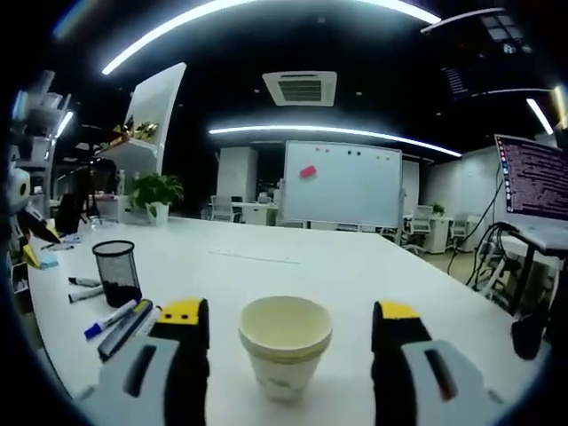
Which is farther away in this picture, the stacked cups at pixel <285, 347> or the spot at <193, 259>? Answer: spot at <193, 259>
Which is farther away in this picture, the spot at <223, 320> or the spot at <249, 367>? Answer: spot at <223, 320>
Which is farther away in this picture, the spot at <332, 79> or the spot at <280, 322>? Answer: spot at <332, 79>
